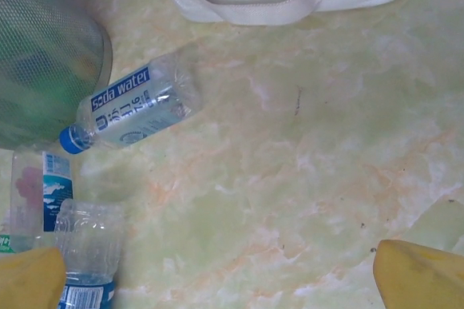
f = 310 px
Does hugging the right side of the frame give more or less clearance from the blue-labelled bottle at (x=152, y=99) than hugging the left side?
more
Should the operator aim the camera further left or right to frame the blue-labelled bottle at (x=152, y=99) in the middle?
left
